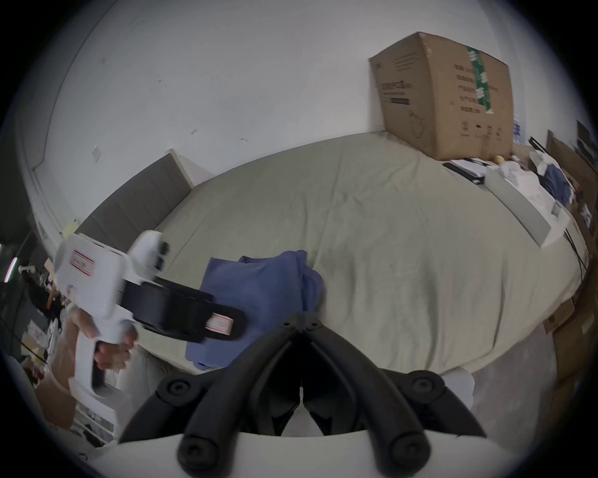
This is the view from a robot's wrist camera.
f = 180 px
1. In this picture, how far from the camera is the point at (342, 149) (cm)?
Close to 75.5 centimetres.
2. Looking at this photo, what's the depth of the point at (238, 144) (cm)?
105.8 centimetres, roughly.
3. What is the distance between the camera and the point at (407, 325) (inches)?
That's 7.5 inches.
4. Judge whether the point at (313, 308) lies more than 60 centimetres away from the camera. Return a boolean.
False
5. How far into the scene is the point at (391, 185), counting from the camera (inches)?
Looks like 17.0 inches.
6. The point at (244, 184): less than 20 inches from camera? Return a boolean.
False
